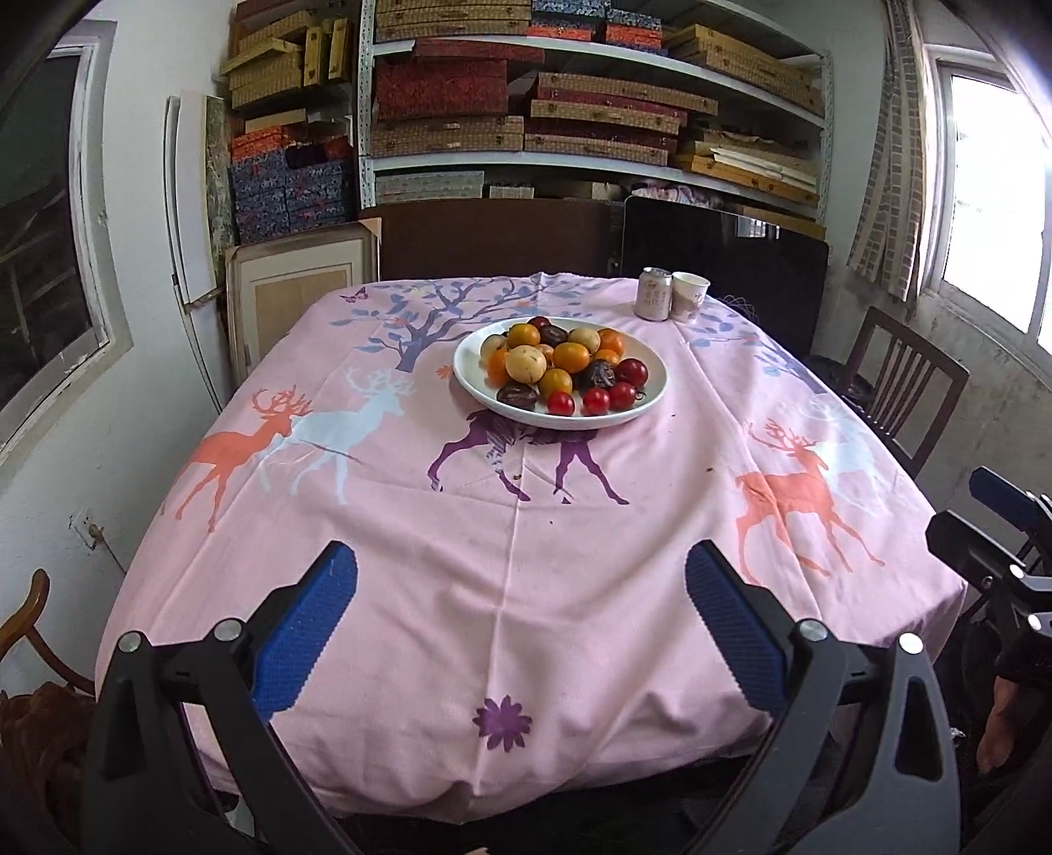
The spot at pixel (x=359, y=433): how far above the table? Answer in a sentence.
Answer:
The spot at pixel (x=359, y=433) is 0.000 m above the table.
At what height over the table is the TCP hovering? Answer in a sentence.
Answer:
The tool tip's height over the table is 0.130 m.
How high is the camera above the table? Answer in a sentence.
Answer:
The camera is 0.235 m above the table.
